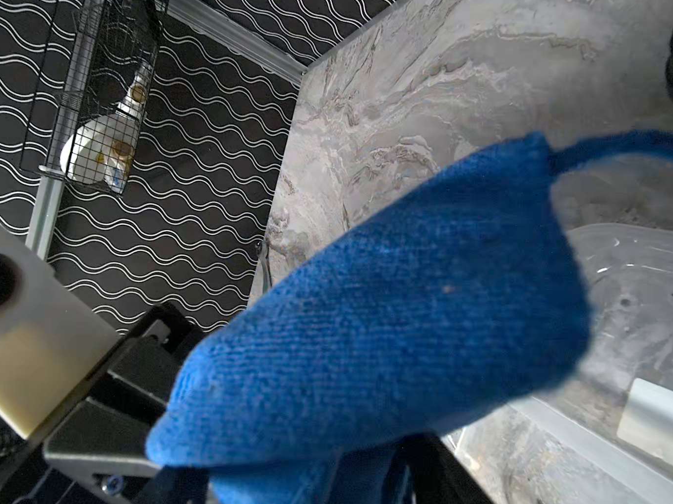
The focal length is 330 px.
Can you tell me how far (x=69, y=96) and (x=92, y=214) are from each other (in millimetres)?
192

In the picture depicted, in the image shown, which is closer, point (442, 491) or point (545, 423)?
point (442, 491)

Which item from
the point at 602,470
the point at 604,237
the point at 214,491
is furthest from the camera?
the point at 604,237

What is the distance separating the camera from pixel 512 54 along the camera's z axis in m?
0.32

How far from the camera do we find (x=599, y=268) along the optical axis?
0.759 ft

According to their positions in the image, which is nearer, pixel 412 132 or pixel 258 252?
pixel 412 132

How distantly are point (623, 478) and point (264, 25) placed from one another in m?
0.77

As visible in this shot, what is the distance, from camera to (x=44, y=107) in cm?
53.5

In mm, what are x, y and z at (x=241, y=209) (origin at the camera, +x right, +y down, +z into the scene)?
(-225, -93, 766)

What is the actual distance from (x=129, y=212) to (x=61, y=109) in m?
0.19

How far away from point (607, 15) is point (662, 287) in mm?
194

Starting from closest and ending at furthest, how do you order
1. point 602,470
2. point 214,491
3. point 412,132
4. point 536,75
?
point 214,491 → point 602,470 → point 536,75 → point 412,132

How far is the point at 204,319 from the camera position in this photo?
2.474 feet

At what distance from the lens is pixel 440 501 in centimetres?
6.8

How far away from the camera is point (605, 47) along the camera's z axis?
0.26m

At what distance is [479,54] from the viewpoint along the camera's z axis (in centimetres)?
35.2

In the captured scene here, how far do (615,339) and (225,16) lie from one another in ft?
2.55

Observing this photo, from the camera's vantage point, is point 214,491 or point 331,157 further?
point 331,157

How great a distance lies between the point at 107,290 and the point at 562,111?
0.75m

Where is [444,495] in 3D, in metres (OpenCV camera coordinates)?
(0.022, 0.047, 0.068)

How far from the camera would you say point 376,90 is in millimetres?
490

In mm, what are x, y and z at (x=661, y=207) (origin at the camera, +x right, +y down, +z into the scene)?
(197, -25, 215)

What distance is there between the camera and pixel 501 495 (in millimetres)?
244
